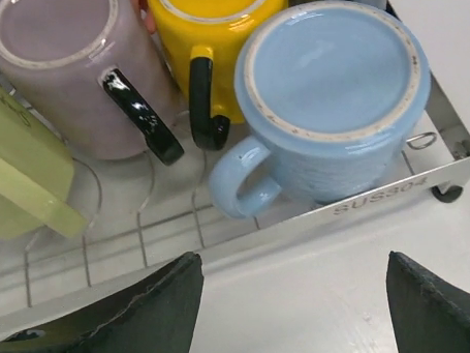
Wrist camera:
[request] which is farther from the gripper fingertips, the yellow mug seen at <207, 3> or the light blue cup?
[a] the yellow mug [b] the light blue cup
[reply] [a] the yellow mug
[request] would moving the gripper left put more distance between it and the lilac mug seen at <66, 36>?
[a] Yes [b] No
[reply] [b] No
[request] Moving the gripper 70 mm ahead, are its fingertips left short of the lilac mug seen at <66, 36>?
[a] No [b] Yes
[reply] [b] Yes
